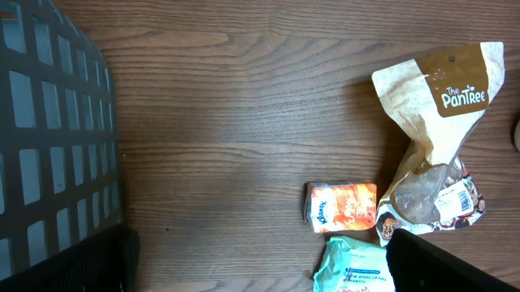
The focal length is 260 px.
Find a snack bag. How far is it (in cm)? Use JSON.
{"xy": [437, 89], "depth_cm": 24.7}
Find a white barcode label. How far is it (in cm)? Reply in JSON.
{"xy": [453, 203], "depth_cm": 30.3}
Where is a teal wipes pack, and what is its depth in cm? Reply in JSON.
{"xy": [353, 272], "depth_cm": 29.4}
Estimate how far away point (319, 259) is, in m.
0.319
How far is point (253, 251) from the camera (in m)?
0.310
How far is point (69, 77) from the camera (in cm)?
17.0
